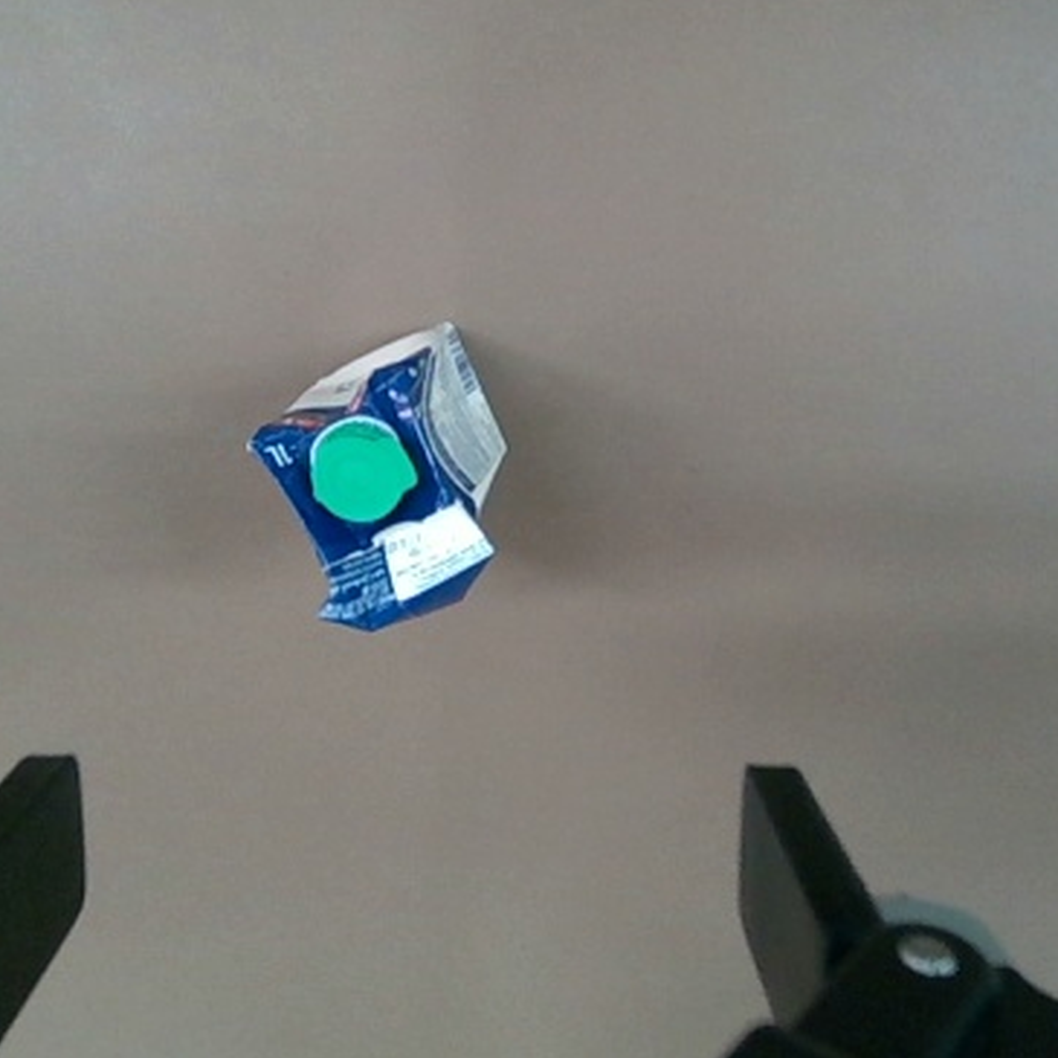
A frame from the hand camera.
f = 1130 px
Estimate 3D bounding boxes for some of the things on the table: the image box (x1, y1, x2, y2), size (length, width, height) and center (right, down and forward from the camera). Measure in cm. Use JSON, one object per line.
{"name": "blue milk carton", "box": [249, 322, 507, 629], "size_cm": [8.7, 7.3, 17.6], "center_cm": [-5.2, -3.3, 47.4]}

